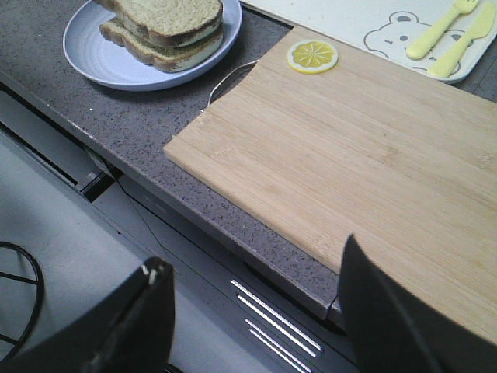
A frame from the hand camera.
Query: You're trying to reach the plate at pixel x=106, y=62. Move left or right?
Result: Left.
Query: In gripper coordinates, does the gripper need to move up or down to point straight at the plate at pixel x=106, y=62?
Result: Up.
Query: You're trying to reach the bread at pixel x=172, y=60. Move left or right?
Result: Left.
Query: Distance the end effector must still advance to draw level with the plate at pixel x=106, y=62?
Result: 40.7 cm.
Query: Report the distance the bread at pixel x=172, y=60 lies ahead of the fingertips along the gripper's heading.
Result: 37.1 cm.
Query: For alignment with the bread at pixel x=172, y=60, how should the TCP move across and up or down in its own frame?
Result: 9.3 cm to the left / 4.2 cm up.
